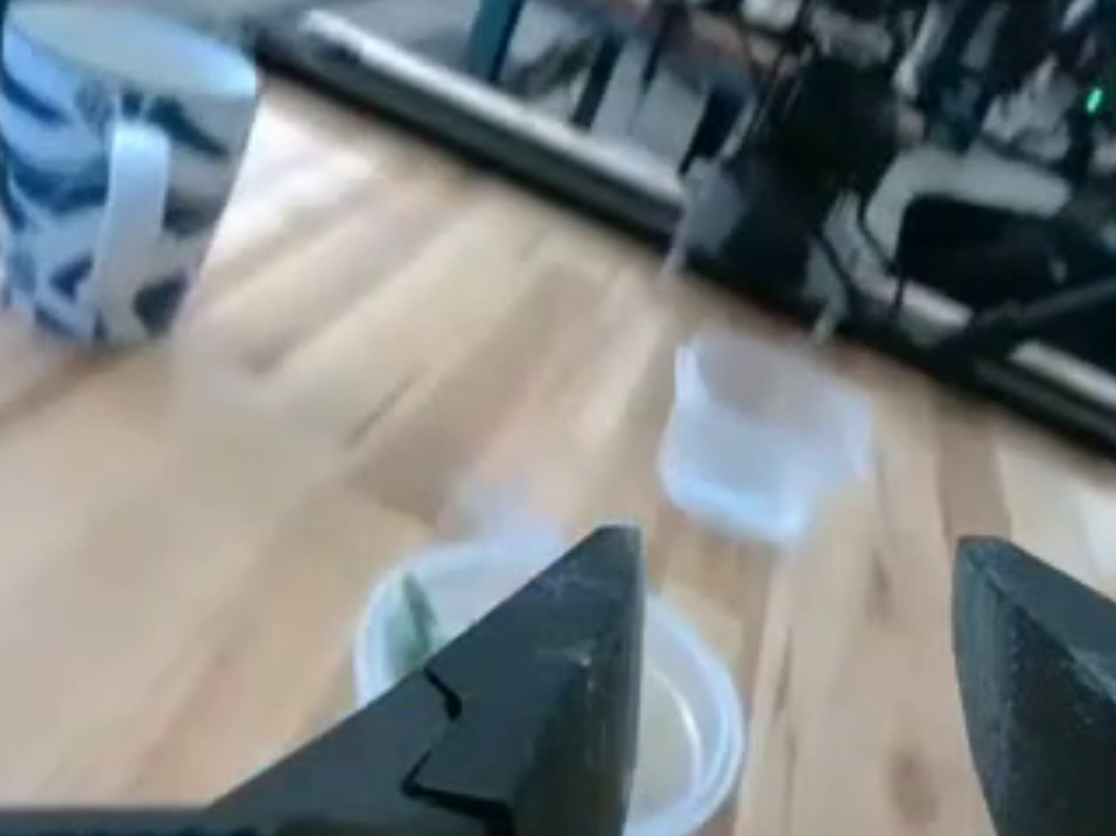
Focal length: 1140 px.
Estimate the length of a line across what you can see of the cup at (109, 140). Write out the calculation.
Physical size ≈ 12.7 cm
Endpoints: (55, 331), (146, 12)
Apparent size = √((146 - 55)² + (331 - 12)²) = 332 px
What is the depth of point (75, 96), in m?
0.384
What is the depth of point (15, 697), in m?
0.292
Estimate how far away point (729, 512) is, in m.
0.513
